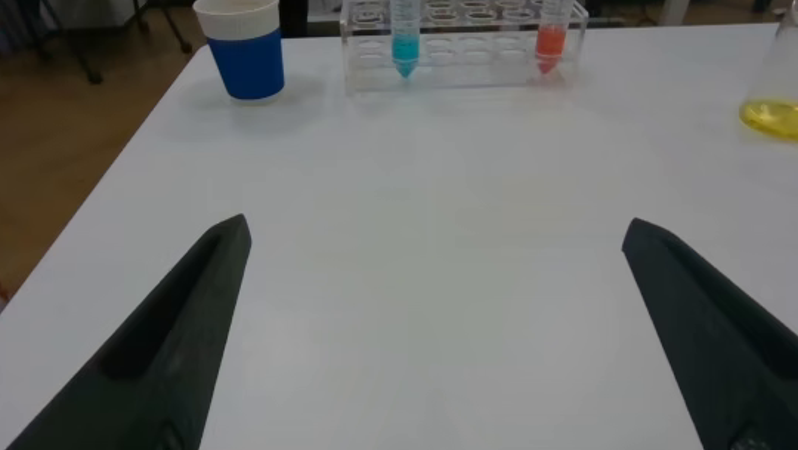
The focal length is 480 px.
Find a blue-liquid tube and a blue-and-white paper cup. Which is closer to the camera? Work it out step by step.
Blue-liquid tube: pixel (405, 59), depth: about 47.4 cm
Blue-and-white paper cup: pixel (238, 14), depth: about 41.0 cm
Comparison: 41.0 < 47.4
Closer: blue-and-white paper cup
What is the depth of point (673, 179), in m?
0.377
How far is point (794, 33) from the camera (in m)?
0.375
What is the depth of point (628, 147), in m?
0.413
